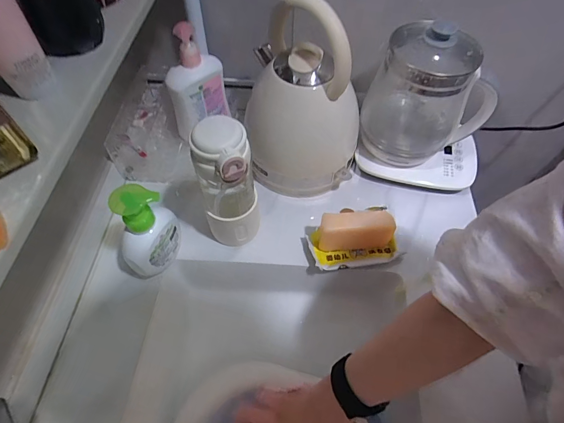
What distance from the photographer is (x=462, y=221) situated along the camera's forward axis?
0.636 metres

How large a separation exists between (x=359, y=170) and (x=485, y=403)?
378 mm

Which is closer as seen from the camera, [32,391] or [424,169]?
[32,391]

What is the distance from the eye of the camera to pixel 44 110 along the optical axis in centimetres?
31.1

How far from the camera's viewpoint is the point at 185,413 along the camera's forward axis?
0.473 metres

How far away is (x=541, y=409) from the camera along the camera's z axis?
0.436 meters

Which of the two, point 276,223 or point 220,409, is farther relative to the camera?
point 276,223

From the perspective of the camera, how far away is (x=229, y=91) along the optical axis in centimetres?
68.4

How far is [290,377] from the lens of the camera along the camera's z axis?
0.497m

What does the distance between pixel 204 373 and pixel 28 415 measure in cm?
20.8

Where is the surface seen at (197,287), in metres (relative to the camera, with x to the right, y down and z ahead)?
(-0.137, 0.124, 0.577)

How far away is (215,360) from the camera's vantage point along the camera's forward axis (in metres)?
0.523

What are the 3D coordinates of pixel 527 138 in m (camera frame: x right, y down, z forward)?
(0.530, -0.157, 0.766)

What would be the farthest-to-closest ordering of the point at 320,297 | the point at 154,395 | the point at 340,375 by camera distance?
the point at 320,297
the point at 154,395
the point at 340,375

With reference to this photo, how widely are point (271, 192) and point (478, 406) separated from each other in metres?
0.413

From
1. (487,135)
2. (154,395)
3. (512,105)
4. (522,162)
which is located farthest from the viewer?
(522,162)

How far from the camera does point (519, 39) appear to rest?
558 mm

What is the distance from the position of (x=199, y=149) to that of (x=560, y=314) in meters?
0.341

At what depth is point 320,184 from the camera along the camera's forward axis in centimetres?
58.8

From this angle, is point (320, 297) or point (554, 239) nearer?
point (554, 239)

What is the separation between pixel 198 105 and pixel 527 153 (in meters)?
0.735

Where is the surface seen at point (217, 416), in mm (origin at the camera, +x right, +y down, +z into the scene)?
(-86, 275, 476)

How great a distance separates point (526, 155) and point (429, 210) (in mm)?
380
